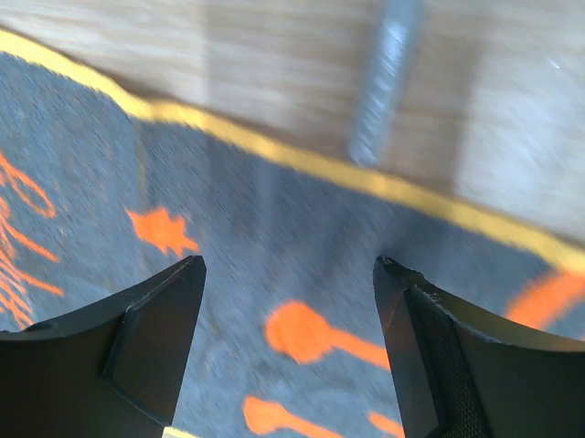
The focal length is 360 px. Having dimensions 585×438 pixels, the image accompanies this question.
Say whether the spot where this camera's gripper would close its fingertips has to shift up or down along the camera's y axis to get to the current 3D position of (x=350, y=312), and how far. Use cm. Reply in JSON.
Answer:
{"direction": "down", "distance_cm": 2.7}

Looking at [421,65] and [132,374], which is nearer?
[132,374]

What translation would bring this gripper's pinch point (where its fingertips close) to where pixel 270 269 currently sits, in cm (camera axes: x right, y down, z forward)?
(-0.9, 0.6, 2.2)

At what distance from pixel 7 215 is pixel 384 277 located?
8.48 inches

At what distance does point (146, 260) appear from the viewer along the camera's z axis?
0.192m

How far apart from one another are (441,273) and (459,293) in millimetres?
13

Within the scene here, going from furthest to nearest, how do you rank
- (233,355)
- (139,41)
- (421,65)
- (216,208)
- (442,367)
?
(233,355) > (216,208) > (139,41) > (421,65) > (442,367)

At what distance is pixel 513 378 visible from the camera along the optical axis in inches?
2.21

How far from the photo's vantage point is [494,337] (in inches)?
2.58

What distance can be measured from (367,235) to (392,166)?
3.2cm

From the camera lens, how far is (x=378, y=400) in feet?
0.643

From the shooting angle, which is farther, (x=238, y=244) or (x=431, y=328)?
(x=238, y=244)

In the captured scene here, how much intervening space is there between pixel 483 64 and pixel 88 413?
0.135 metres

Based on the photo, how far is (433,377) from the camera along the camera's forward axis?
0.087 metres

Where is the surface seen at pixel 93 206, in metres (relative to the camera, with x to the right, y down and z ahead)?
(-0.103, -0.006, 0.183)

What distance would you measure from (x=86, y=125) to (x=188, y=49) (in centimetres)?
6.5

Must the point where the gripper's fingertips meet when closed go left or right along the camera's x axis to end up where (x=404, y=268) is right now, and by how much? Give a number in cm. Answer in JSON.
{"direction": "right", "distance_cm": 4.2}

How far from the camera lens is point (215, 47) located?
0.416 ft

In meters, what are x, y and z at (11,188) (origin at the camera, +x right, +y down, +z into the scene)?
(-0.155, -0.017, 0.194)

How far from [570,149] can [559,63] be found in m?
0.027

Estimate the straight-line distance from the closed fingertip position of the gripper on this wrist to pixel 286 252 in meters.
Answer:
0.014

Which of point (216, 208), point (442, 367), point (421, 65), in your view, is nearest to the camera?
point (442, 367)

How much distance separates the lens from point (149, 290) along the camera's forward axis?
0.100 meters

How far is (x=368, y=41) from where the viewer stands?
4.44 inches

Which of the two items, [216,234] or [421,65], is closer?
[421,65]

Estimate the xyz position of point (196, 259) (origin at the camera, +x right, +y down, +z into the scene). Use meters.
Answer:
(-0.038, 0.016, 0.140)

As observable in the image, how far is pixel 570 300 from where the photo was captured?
0.448ft
